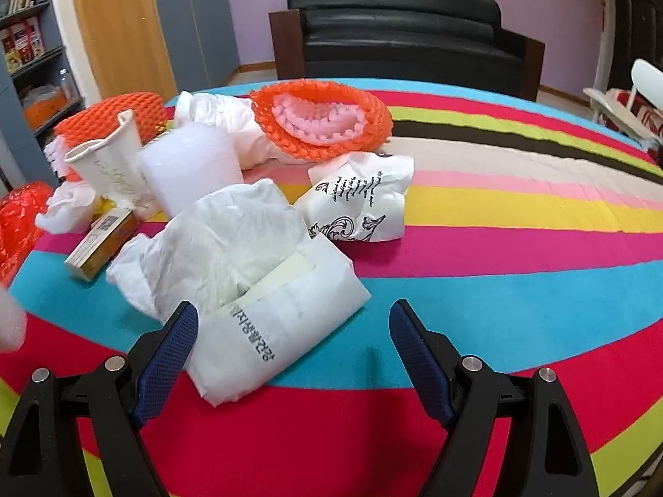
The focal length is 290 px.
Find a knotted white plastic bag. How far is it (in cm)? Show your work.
Pixel: (355, 200)
Edges: (307, 192), (404, 201)
Size in pixels = sqrt((404 - 307)^2 + (201 - 192)^2) = 97 px
True size ≈ 5.3 cm
Distance from the camera = focal length * true size / size in pixels = 290 * 5.3 / 97 = 15.8 cm
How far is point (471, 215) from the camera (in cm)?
18.4
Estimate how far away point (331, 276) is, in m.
0.131
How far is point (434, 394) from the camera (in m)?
0.065
